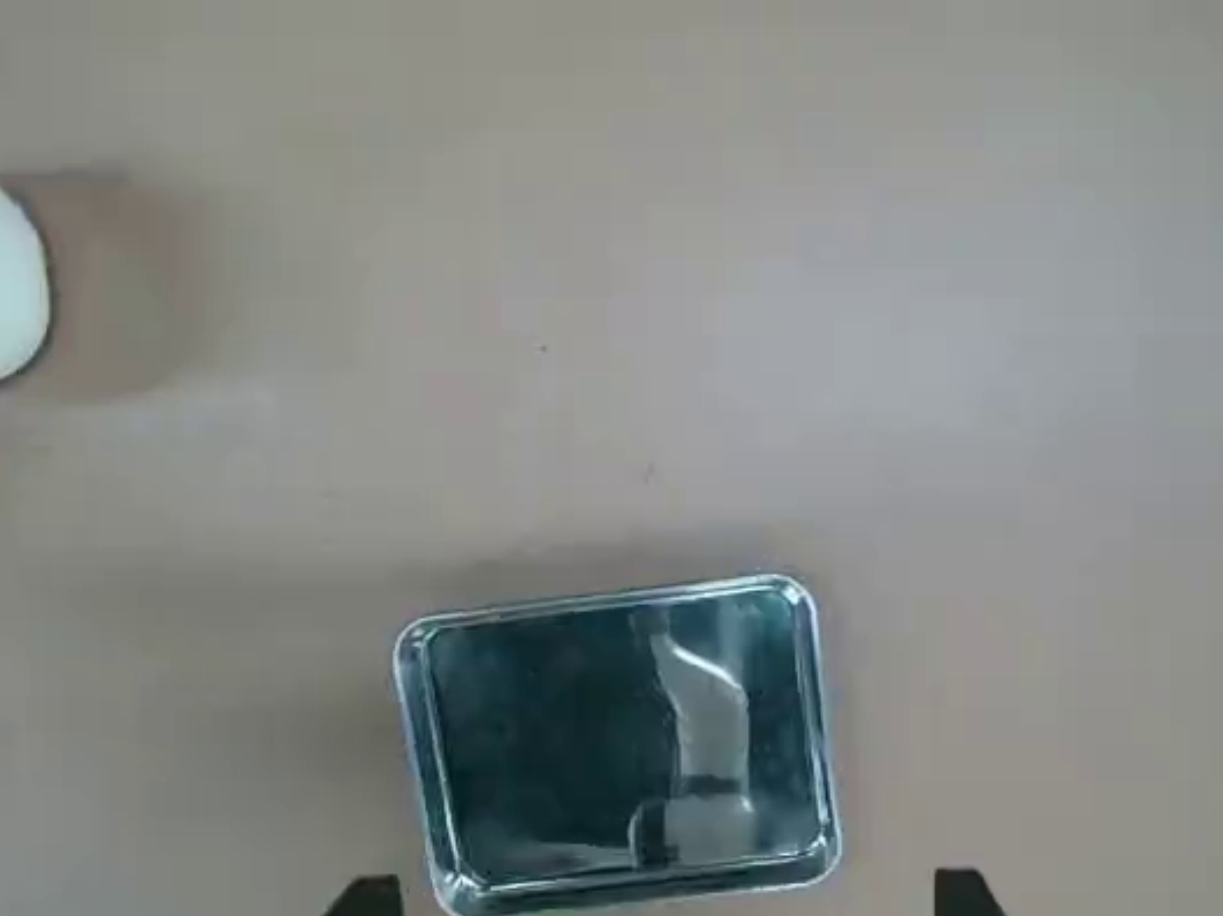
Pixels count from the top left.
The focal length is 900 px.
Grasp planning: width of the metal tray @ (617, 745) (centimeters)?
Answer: It's about 26.6 cm across.
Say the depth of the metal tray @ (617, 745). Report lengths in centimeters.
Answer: Looks like 58.2 cm.
